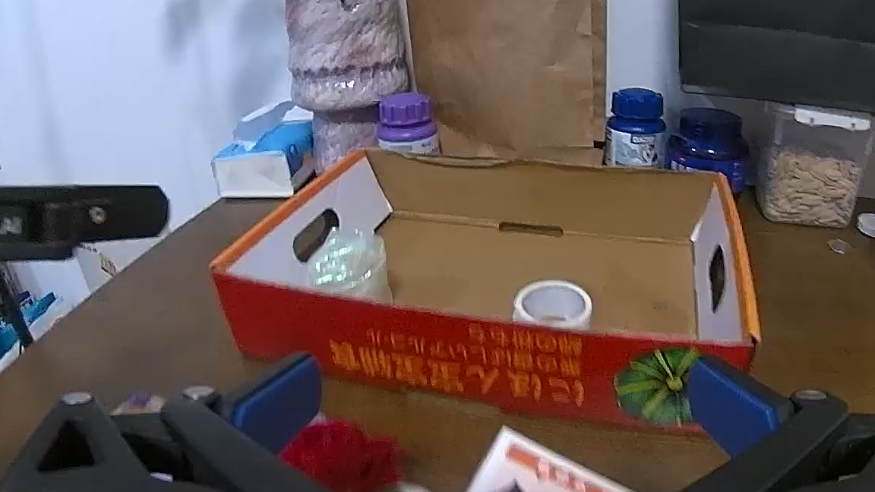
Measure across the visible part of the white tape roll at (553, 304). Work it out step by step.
Real span ≈ 5.0 cm
Edges: (514, 298), (591, 308)
Apparent span = √((591 - 514)² + (308 - 298)²) = 78 px
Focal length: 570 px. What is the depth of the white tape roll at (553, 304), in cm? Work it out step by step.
Depth = focal length × real span / apparent span = 570 × 5.0 / 78 = 36.5 cm
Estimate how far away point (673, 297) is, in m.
0.406
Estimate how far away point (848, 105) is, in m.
0.420
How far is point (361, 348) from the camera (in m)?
0.312
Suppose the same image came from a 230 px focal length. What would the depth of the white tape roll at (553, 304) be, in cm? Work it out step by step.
Depth = focal length × real span / apparent span = 230 × 5.0 / 78 = 14.7 cm
